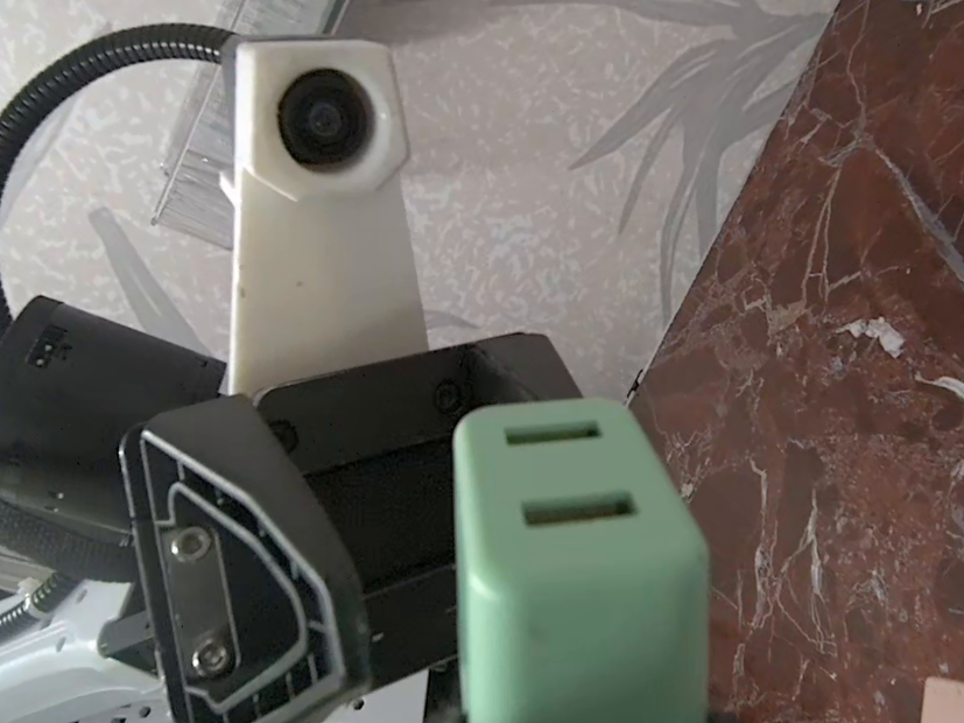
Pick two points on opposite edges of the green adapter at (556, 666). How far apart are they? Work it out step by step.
Actual size ~ 2.5 cm
Edge pixels: (460, 669), (705, 662)
Apparent size = sqrt((705 - 460)**2 + (669 - 662)**2) = 245 px
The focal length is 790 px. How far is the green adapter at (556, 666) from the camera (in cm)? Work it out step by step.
Depth = focal length * actual size / apparent size = 790 * 2.5 / 245 = 8.1 cm
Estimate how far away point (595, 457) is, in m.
0.092
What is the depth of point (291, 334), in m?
0.196
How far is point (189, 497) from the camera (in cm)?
15.1
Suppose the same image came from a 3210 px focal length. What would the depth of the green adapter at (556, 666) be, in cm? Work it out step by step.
Depth = focal length * actual size / apparent size = 3210 * 2.5 / 245 = 32.8 cm
